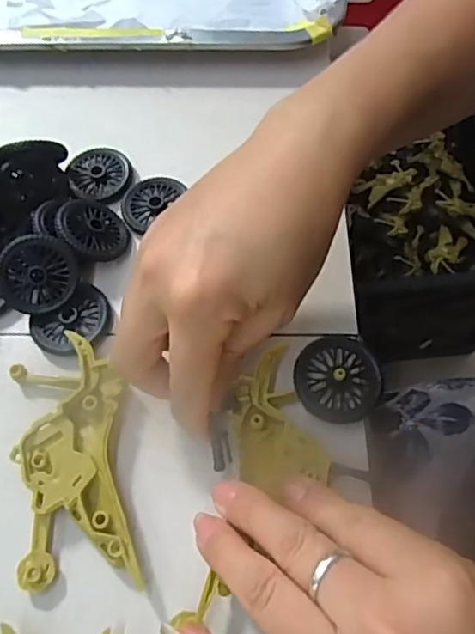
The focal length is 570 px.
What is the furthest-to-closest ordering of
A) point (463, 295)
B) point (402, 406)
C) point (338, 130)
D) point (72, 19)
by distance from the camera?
point (463, 295) → point (402, 406) → point (72, 19) → point (338, 130)

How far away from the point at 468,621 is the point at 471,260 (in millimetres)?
814

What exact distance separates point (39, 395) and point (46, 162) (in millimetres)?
129

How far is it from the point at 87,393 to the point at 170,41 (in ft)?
0.73

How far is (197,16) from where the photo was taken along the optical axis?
1.172 ft

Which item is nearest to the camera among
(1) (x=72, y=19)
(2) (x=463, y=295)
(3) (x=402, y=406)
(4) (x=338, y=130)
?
(4) (x=338, y=130)

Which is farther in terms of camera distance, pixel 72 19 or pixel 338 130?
pixel 72 19

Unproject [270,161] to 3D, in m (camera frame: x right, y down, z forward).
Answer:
(0.012, -0.060, 0.209)

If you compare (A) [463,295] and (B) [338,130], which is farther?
(A) [463,295]

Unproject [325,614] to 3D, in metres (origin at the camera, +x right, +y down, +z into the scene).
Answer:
(0.026, 0.087, 0.179)

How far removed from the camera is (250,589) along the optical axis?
0.615ft

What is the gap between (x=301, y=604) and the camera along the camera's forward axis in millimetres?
183

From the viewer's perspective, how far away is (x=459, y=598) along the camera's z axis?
163mm

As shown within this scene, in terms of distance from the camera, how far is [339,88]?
0.23 meters

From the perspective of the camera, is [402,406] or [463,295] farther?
[463,295]

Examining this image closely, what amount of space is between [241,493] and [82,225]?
0.495ft

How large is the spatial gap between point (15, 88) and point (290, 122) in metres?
0.23

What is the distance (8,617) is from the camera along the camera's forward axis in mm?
227

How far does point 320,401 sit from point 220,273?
8.5 cm

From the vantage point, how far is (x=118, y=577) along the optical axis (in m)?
0.23

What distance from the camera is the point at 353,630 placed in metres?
0.17

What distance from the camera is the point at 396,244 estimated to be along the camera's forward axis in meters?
0.89

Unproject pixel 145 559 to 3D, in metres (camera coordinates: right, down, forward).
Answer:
(-0.037, 0.094, 0.236)
